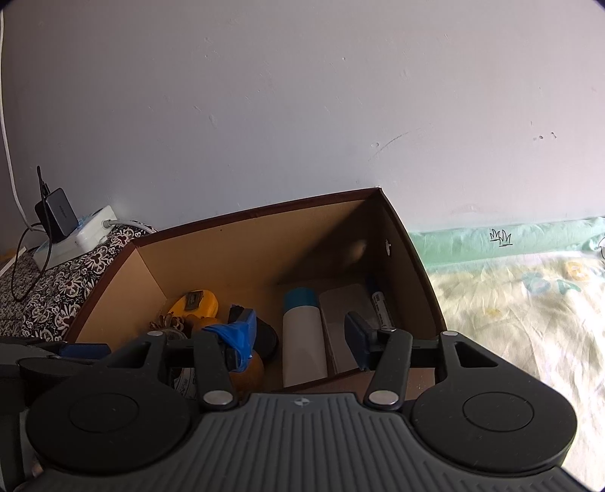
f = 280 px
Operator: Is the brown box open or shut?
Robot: Open
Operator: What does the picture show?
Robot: A black gripper, with something blue at its left finger, is in front of a brown box of assorted items, with patterned fabric on both sides and a plain wall behind.
Operator: depth of the white bottle @ column 304, row 341
No need to be exact. Tell me briefly.
Robot: Depth: 0.25 m.
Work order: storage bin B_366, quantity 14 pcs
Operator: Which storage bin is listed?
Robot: B_366
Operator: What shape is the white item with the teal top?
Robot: Roughly cylindrical
Operator: Point column 124, row 215 or the printed bedsheet @ column 511, row 303: which one is nearer the camera? Tell me briefly.
Robot: The nearer one is the printed bedsheet @ column 511, row 303.
